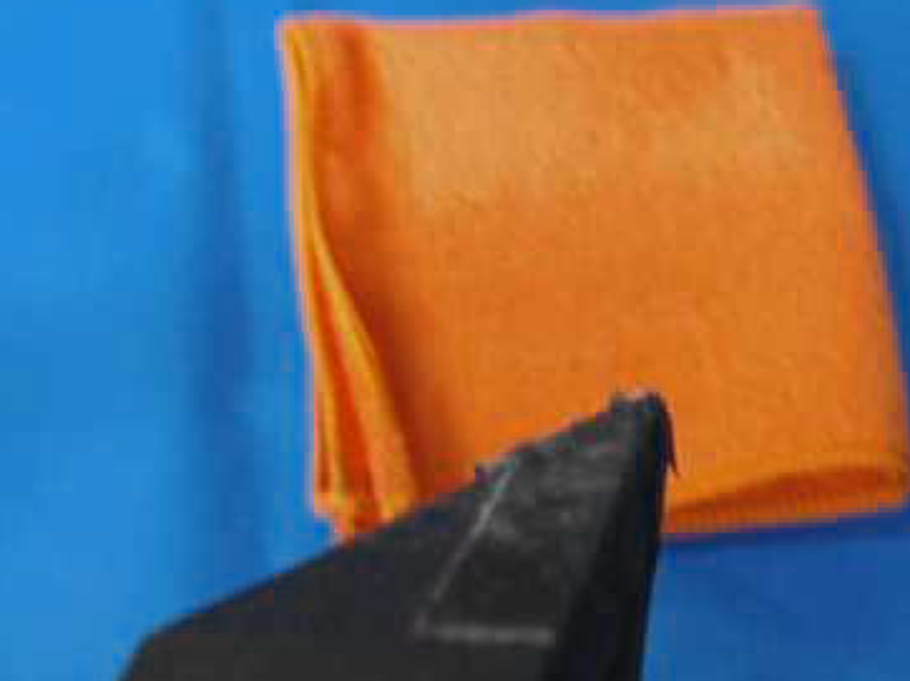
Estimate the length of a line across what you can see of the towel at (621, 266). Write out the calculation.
Physical size ≈ 14.2 cm
Edge pixels: (299, 288), (879, 249)
Size in the image = √((879 - 299)² + (288 - 249)²) = 581 px
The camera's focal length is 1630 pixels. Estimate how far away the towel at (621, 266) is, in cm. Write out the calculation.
Distance from the camera = focal length · physical size / size in the image = 1630 · 14.2 / 581 = 39.8 cm
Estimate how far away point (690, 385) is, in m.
0.386
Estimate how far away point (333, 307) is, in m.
0.390
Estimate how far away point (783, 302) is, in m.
0.396
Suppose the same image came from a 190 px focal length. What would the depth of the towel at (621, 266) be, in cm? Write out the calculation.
Distance from the camera = focal length · physical size / size in the image = 190 · 14.2 / 581 = 4.6 cm
